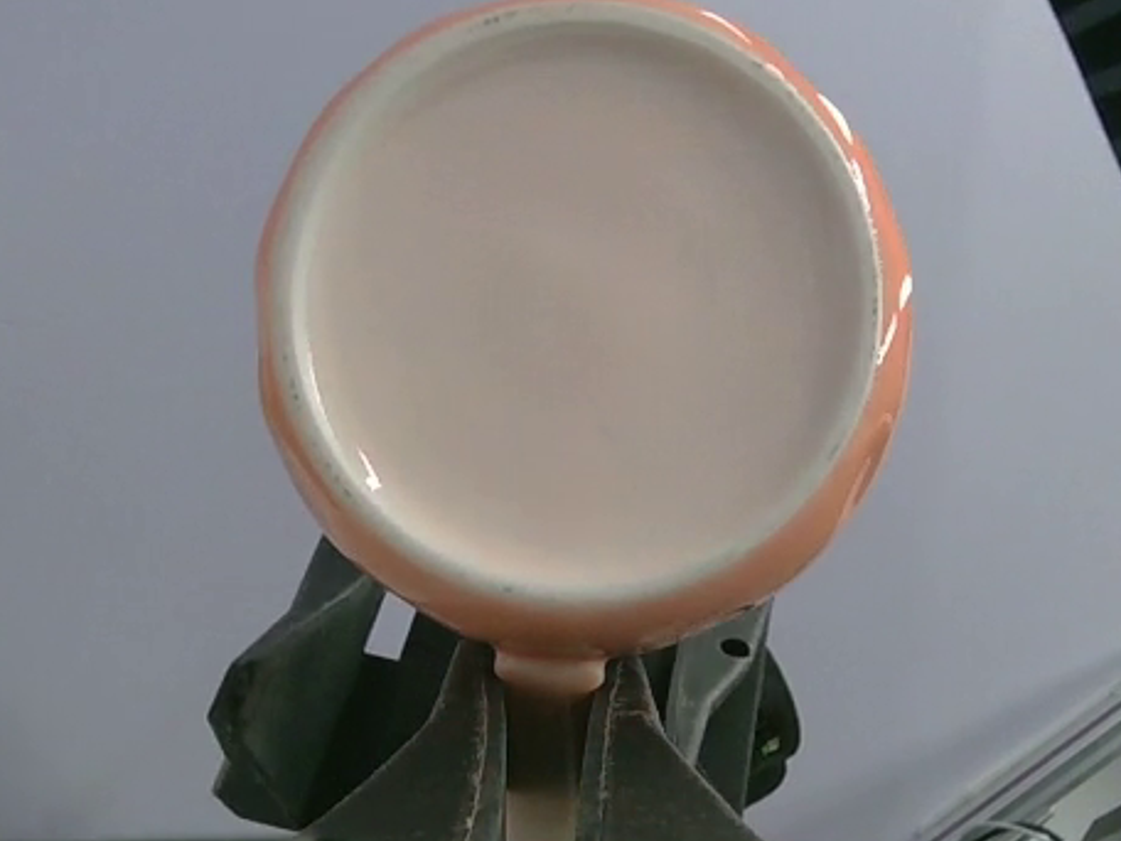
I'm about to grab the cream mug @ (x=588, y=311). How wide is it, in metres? Looks like 0.078 metres.
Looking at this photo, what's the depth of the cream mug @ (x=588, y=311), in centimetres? The cream mug @ (x=588, y=311) sits about 11.2 centimetres away.
